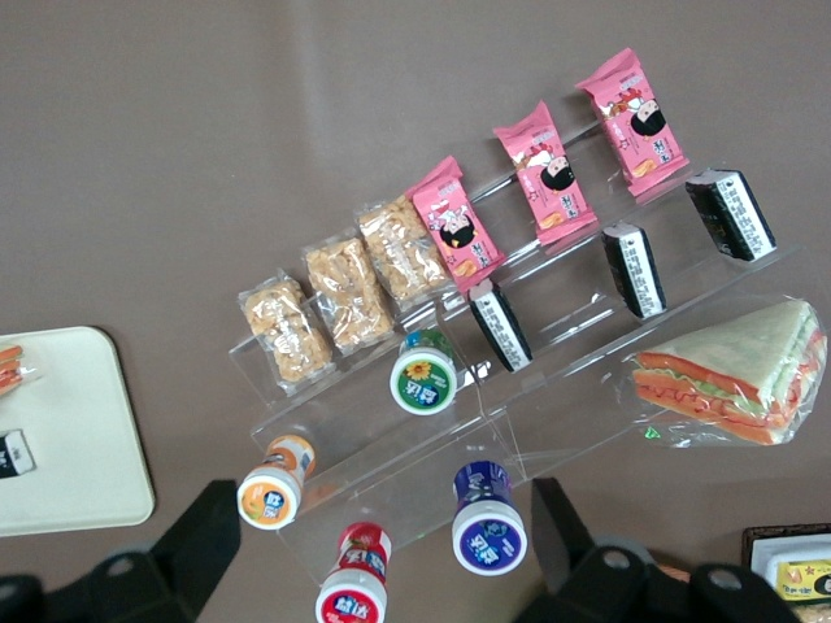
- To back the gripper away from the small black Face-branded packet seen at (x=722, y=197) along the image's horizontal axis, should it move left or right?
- left
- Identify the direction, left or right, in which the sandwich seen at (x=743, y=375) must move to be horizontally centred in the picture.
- left
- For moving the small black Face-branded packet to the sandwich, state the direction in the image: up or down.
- down
